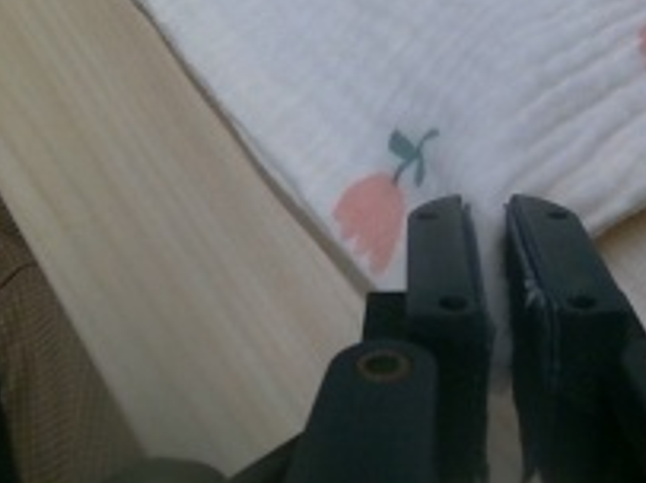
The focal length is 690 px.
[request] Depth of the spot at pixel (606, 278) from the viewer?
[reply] 7.6 centimeters
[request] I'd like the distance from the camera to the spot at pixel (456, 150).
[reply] 11.4 centimeters
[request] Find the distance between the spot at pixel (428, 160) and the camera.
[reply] 11.7 centimeters
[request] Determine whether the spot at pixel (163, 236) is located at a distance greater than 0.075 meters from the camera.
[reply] yes
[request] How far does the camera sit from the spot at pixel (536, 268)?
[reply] 7.9 centimeters
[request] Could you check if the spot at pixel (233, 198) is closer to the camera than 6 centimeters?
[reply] no
